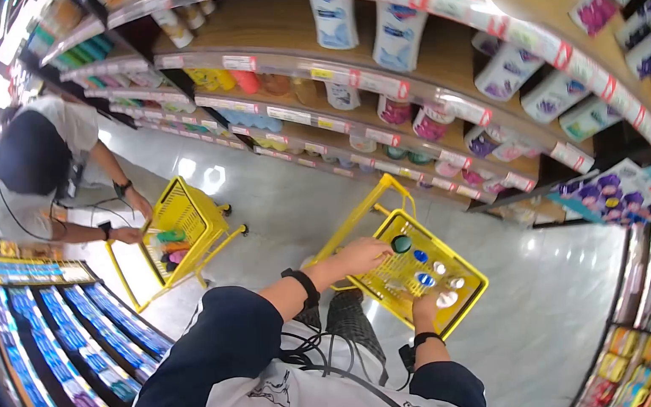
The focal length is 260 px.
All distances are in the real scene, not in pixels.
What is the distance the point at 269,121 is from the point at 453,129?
0.636 meters

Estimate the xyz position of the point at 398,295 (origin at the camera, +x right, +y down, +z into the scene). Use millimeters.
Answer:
(280, 367, 954)

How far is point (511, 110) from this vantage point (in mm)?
395

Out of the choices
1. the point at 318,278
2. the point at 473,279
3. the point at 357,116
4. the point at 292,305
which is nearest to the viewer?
the point at 292,305

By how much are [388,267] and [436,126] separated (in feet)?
2.095

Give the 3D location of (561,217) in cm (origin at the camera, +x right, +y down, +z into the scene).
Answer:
(105.0, 6.6, 80.8)

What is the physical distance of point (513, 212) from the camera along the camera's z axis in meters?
1.058

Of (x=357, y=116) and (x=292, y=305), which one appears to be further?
(x=357, y=116)

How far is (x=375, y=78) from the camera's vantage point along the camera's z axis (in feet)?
1.407

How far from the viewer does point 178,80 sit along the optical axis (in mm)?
691

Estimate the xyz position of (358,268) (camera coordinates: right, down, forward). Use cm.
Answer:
(6.2, 12.6, 49.2)

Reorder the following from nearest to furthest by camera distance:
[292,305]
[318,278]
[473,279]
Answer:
1. [292,305]
2. [318,278]
3. [473,279]

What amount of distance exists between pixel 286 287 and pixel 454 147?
1.908 feet

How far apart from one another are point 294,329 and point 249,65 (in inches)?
23.11

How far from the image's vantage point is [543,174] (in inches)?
23.54

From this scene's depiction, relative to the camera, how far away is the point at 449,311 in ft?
2.669

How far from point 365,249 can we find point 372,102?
40.0 centimetres

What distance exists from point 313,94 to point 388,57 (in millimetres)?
309

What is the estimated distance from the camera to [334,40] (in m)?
0.413

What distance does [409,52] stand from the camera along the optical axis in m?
0.360

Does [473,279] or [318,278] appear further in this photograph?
[473,279]

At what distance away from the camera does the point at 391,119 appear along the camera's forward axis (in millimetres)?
642
